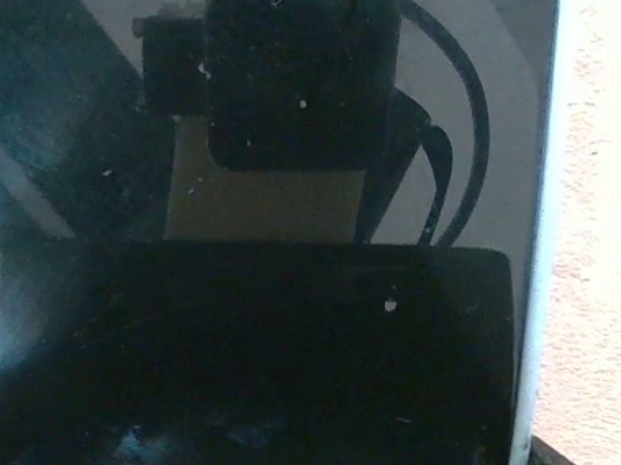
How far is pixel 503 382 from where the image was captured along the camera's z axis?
3.31 inches

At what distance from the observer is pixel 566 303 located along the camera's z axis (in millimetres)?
94

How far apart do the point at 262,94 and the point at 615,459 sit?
76 mm

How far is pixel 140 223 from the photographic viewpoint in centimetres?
7.5

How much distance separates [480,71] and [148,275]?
0.148ft

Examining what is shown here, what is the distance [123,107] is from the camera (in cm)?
7.2

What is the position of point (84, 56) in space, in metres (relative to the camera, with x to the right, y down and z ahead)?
(-0.026, -0.020, 0.071)

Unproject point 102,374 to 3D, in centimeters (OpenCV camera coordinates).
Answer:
(-2.6, 1.8, 7.8)

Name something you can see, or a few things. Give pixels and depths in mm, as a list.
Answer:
- dark screen [244,351]: 79 mm

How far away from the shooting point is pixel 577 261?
93 mm

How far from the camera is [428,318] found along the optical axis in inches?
3.19

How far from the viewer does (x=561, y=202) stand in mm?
91

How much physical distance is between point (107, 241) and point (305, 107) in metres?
0.028

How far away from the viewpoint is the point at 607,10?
0.282 feet

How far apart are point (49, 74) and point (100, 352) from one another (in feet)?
0.111
